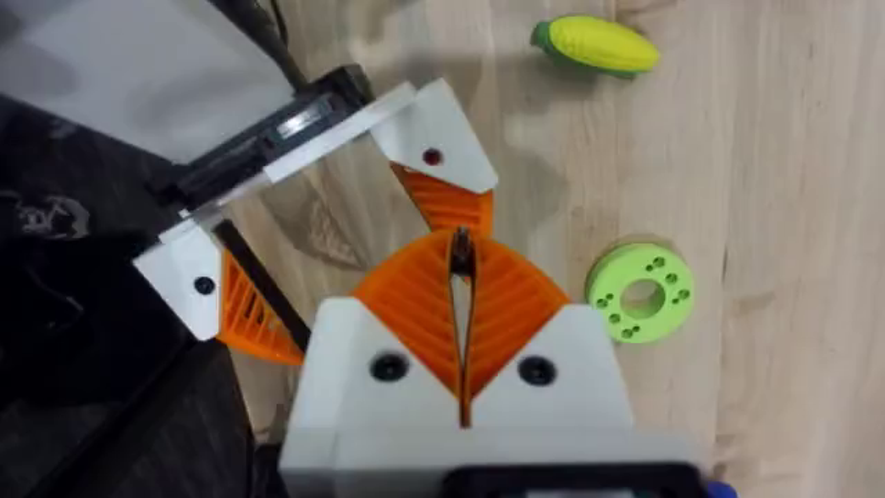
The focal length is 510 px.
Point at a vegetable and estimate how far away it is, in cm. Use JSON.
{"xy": [596, 44], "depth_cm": 34.9}
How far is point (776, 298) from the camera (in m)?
0.444
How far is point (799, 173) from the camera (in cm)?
40.9
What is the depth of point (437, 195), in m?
0.244
